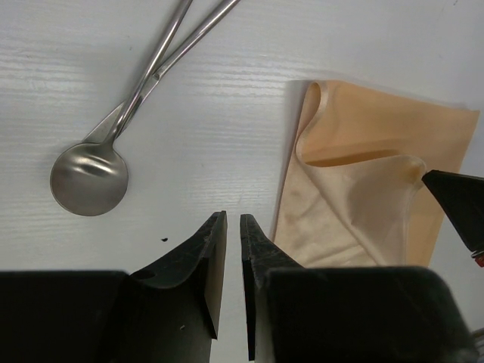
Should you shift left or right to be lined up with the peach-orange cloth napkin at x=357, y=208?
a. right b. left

a.

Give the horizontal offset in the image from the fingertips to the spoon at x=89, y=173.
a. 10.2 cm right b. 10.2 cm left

b.

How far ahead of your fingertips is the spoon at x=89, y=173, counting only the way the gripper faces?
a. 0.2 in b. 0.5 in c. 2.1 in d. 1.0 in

c.

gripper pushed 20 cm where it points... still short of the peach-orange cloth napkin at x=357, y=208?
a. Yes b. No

b.

